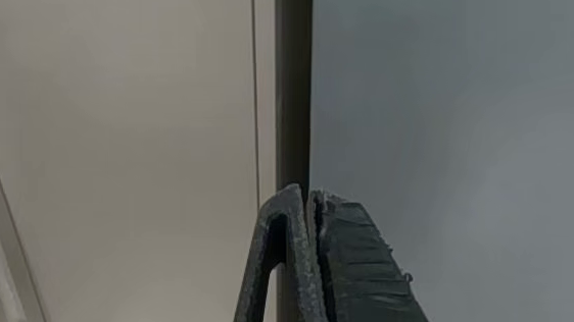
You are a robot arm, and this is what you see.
How far is the point at x=129, y=154 from where the picture was taken?
Answer:
roughly 724 mm
How far is the point at x=441, y=245 from where the picture was taken?
Answer:
roughly 595 mm
How far is the point at x=335, y=21 from where the picture was taken?
Answer:
roughly 499 mm
How far is the point at x=220, y=256 from where the picture was taken?
Answer:
roughly 787 mm
How far is the point at x=36, y=16 from where the picture was taken?
Answer:
roughly 648 mm
How far is the point at x=447, y=194 from where the picture was taken?
Answer:
roughly 563 mm
For the log: distance between the point at x=129, y=154 and the point at x=335, y=21?
Answer:
roughly 320 mm
